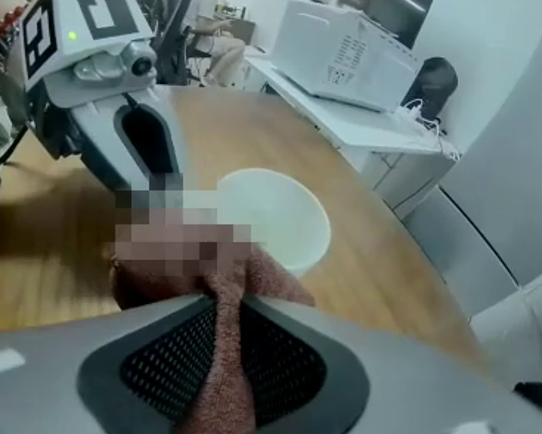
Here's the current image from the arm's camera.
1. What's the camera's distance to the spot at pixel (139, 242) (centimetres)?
about 10.8 centimetres
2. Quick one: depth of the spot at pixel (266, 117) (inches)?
about 19.0 inches
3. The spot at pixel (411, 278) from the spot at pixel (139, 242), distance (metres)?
about 0.357 metres
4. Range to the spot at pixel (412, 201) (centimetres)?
about 92.0 centimetres
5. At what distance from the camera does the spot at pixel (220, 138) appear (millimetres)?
about 368 millimetres
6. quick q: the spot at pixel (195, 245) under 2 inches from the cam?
no
